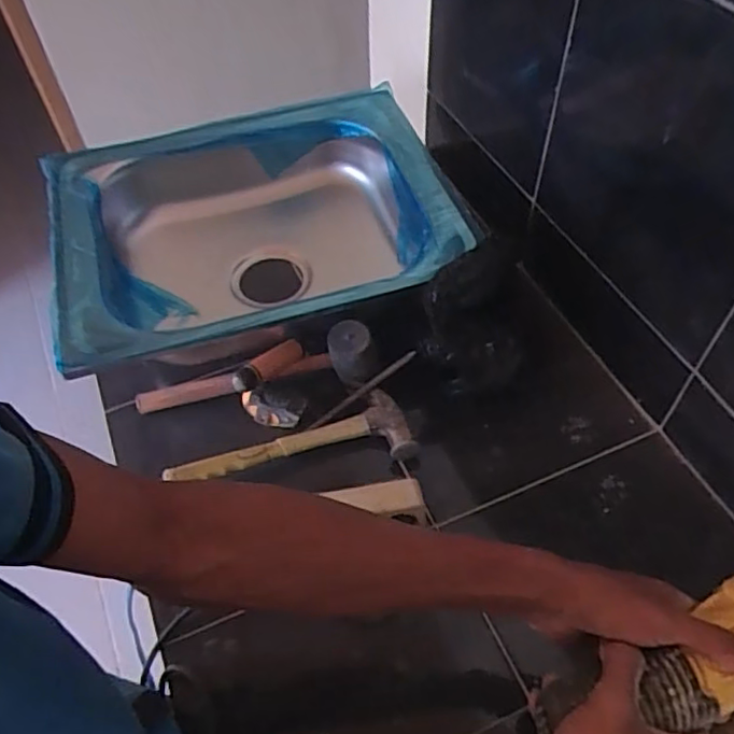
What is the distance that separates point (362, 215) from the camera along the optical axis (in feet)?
3.356

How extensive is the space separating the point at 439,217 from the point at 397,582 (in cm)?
53.5

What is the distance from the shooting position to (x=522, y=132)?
1200 mm

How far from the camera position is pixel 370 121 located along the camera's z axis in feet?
3.332

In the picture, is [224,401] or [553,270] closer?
[224,401]

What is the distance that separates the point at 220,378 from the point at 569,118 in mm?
502

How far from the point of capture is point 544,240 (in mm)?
951

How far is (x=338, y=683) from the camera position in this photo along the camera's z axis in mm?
609

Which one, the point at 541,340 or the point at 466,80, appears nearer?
the point at 541,340

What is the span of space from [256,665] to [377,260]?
0.627m

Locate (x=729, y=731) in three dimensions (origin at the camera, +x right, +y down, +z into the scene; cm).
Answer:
(25.6, 25.8, 45.5)

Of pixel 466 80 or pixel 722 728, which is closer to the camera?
pixel 722 728

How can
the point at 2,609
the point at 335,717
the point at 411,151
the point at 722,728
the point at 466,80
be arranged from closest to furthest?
the point at 2,609
the point at 722,728
the point at 335,717
the point at 411,151
the point at 466,80

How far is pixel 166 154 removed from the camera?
0.957 metres

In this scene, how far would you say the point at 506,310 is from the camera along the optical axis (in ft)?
2.461

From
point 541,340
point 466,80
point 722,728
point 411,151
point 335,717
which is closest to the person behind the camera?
point 722,728

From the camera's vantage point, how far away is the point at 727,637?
0.424 meters

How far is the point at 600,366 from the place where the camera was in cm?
76.5

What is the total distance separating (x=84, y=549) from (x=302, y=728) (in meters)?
0.348

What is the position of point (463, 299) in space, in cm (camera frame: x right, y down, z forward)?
(10.6, -7.4, 71.7)

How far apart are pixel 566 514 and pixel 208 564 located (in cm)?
44.4

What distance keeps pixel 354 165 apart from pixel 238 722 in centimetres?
77.9

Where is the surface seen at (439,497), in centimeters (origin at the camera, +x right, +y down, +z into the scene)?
(8.1, 14.5, 71.7)
